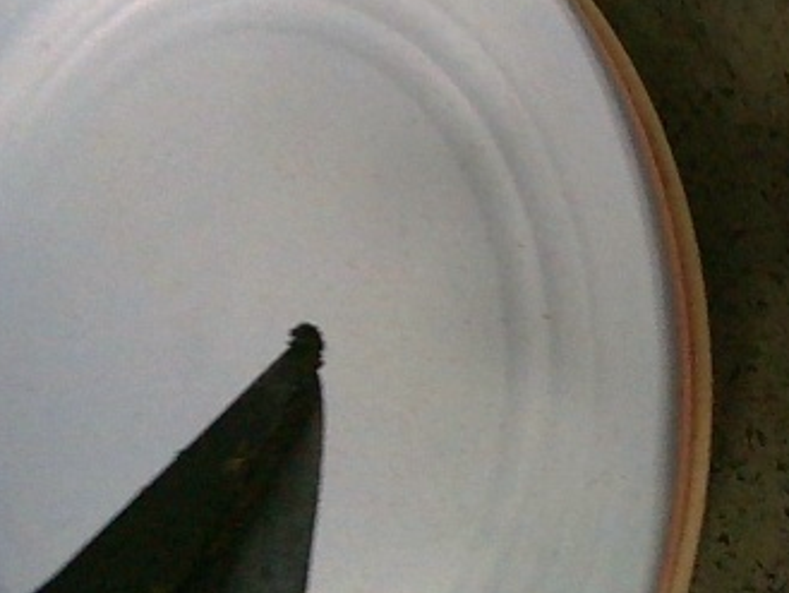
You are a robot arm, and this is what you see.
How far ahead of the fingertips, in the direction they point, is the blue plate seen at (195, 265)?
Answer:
Approx. 3.7 inches.
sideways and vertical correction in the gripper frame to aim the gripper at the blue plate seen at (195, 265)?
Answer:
Move the gripper 2.8 inches left and 2.2 inches down.
